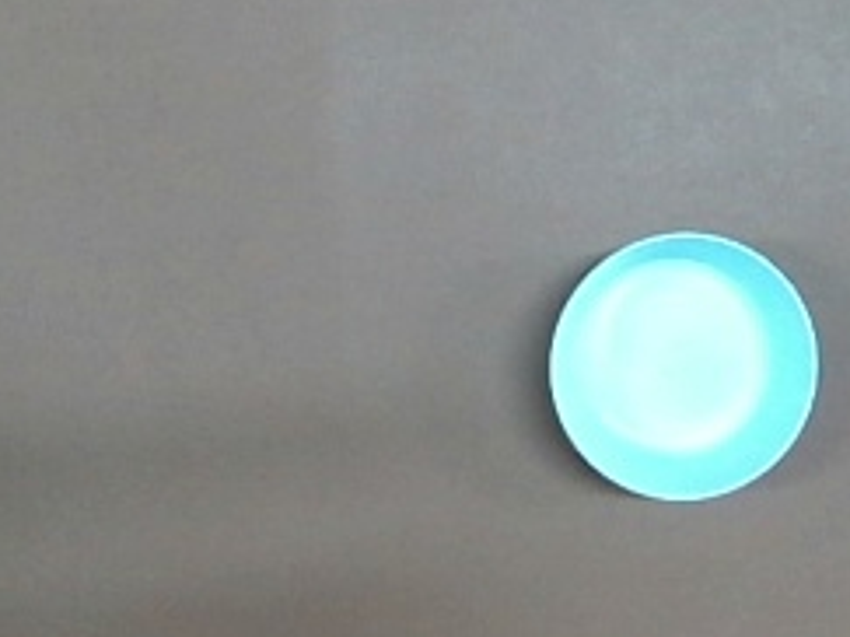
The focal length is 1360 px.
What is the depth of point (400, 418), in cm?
65.0
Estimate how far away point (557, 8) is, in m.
0.629
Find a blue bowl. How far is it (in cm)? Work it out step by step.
Location: (683, 372)
Endpoints: (554, 411), (813, 324)
Span in pixels = √((813 − 554)² + (411 − 324)²) = 273 px
Physical span ≈ 12.5 cm
Depth = focal length × physical span / span in pixels = 1360 × 12.5 / 273 = 62.3 cm
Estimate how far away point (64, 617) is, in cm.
65.7
